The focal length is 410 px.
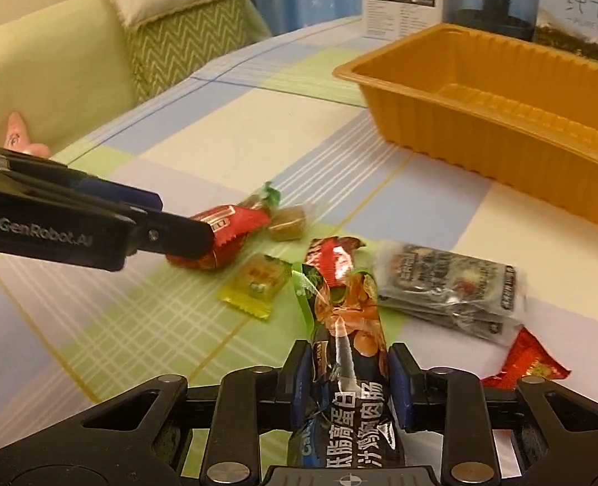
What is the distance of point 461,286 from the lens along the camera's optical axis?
7.53 inches

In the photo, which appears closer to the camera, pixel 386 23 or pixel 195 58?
pixel 386 23

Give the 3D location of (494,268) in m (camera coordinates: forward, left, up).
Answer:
(0.200, -0.101, -0.013)

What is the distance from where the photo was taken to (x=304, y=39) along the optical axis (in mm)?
622

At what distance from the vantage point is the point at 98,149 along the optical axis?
402 mm

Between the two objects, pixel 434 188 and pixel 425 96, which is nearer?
pixel 425 96

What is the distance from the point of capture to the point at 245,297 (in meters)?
0.223

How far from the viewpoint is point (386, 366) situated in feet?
0.423

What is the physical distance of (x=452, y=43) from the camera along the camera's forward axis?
0.403 meters

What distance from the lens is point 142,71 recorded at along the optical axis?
3.778 feet

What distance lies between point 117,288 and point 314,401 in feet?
0.573

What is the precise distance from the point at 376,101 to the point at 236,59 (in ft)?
1.091

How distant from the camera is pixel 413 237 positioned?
9.99 inches

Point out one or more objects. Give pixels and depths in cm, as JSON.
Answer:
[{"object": "small yellow candy", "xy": [255, 282], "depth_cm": 22.3}, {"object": "little red packet", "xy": [527, 363], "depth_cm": 16.0}, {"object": "small red wrapped candy", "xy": [333, 257], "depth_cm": 17.0}]

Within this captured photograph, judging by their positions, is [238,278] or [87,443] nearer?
[87,443]

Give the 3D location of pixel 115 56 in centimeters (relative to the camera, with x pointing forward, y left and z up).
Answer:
(113.1, 59.1, 58.1)

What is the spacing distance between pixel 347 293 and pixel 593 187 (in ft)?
0.638

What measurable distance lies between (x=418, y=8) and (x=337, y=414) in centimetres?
60.9
